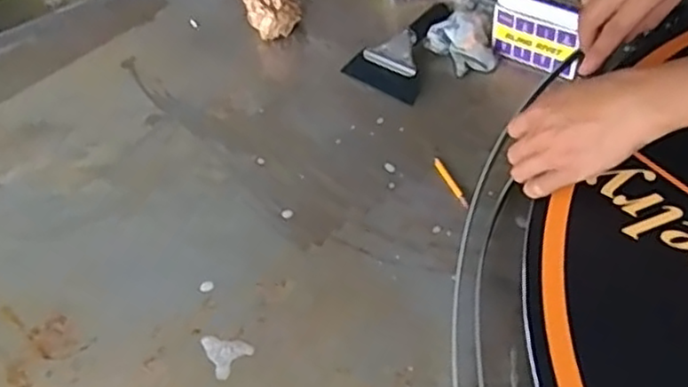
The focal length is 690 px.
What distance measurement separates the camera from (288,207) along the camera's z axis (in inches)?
33.70

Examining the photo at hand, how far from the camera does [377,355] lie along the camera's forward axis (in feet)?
2.330

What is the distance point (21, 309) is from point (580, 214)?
0.611m

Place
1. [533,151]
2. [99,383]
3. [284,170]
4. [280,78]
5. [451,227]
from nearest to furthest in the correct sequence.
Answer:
[533,151], [99,383], [451,227], [284,170], [280,78]

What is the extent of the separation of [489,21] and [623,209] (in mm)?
465

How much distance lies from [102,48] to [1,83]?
14.8 cm

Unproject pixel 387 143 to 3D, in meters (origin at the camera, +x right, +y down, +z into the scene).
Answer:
(0.058, -0.065, 0.905)

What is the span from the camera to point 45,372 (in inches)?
29.29

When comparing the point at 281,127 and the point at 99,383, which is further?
the point at 281,127

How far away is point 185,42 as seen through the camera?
1086mm

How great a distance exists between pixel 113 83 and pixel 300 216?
0.390m

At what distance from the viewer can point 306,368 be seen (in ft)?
2.330

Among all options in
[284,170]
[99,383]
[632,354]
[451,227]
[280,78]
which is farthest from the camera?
[280,78]

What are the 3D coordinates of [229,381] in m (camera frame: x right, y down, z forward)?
(-0.115, 0.191, 0.713)

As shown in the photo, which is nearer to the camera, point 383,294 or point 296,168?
point 383,294

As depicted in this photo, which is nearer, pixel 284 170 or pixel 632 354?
pixel 632 354

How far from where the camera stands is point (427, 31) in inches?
39.35

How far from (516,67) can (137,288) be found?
23.39 inches

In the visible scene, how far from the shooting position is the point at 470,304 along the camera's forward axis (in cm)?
70.8

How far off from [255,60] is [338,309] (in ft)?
1.497

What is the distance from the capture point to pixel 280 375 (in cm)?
71.0

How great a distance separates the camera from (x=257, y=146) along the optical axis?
0.930m

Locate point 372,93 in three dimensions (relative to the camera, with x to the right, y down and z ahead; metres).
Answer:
(0.042, -0.140, 0.976)
